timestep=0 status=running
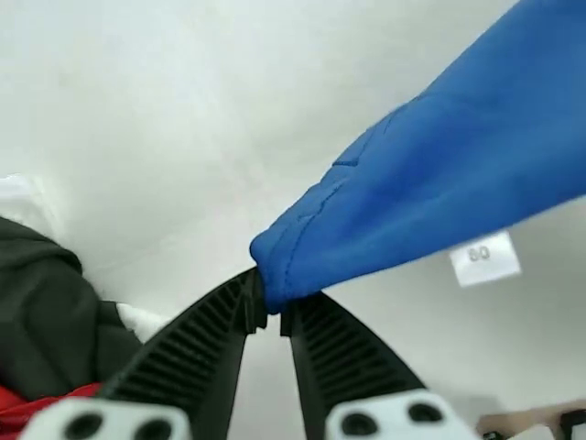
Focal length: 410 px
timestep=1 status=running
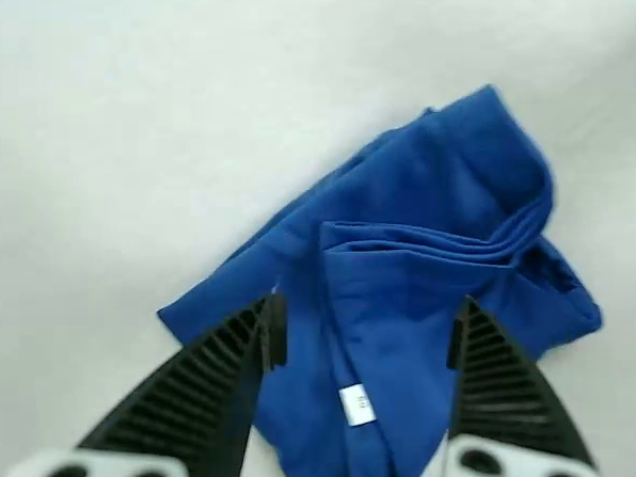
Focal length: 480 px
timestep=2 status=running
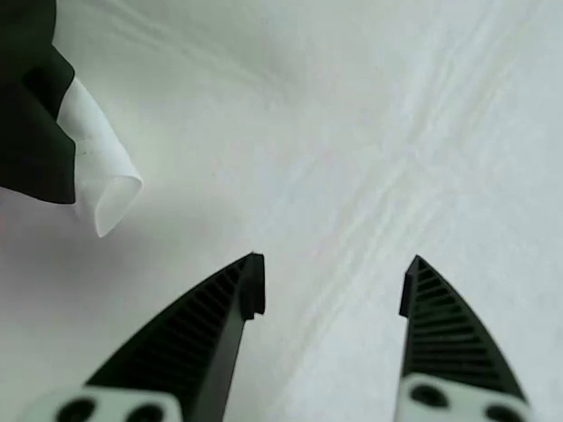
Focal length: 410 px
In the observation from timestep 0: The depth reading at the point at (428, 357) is 27.9 centimetres.
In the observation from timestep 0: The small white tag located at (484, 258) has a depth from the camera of 26.3 centimetres.
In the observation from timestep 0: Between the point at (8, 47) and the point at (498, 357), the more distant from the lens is the point at (8, 47).
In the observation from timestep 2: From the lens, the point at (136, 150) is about 18.7 centimetres away.
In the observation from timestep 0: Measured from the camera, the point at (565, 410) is 25.9 centimetres away.
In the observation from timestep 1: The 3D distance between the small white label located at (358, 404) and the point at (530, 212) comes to 11.5 centimetres.
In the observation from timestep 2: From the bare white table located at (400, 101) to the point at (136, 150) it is 12.0 centimetres.
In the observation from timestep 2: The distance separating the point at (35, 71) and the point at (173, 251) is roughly 9.4 centimetres.
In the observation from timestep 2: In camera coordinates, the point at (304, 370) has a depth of 21.8 centimetres.
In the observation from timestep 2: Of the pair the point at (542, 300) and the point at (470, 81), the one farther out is the point at (542, 300).
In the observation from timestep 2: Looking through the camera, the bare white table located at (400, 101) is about 17.9 centimetres away.
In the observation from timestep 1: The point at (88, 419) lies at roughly 25.3 centimetres from the camera.
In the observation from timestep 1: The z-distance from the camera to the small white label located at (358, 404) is 22.3 centimetres.
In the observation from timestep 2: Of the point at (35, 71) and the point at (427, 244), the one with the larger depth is the point at (427, 244).
